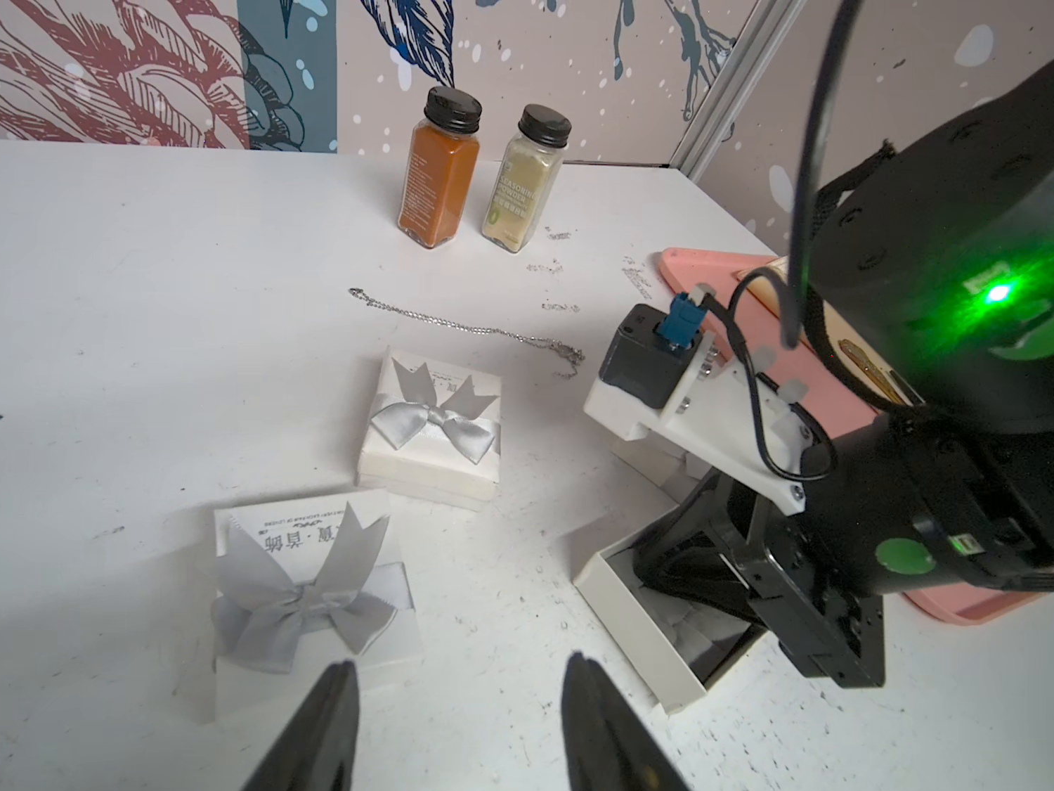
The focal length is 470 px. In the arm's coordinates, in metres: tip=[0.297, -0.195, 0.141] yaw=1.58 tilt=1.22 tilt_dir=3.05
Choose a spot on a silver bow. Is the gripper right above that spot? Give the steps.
Silver bow: at (263, 610)
Spot straight below the gripper: (371, 777)
Gap right in the image ≈ -0.051 m
Gap up in the image ≈ 0.041 m
Image right, in the arm's axes = (cos(yaw), sin(yaw)) = (cos(1.58), sin(1.58)) = (-0.009, 1.000)
Image up, in the arm's axes = (-sin(yaw), cos(yaw)) = (-1.000, -0.009)
Move = gap right × image right + gap up × image up = -0.051 × (-0.009, 1.000) + 0.041 × (-1.000, -0.009) = (-0.041, -0.051) m
Goal = tip + move = (0.297, -0.195) + (-0.041, -0.051) = (0.256, -0.246) m
Length of the move = √((-0.041)² + (-0.051)²) = 0.065 m
Lined up (within 0.02 m)? 0.065 ≥ 0.02, so no
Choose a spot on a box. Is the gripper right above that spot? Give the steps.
Box: at (422, 467)
Spot straight below the gripper: (371, 777)
Gap right in the image ≈ 0.007 m
Gap up in the image ≈ 0.118 m
Image right, in the arm's axes = (cos(yaw), sin(yaw)) = (cos(1.58), sin(1.58)) = (-0.009, 1.000)
Image up, in the arm's axes = (-sin(yaw), cos(yaw)) = (-1.000, -0.009)
Move = gap right × image right + gap up × image up = 0.007 × (-0.009, 1.000) + 0.118 × (-1.000, -0.009) = (-0.118, 0.006) m
Goal = tip + move = (0.297, -0.195) + (-0.118, 0.006) = (0.179, -0.189) m
Length of the move = √((-0.118)² + 0.006²) = 0.118 m
Lined up (within 0.02 m)? 0.118 ≥ 0.02, so no
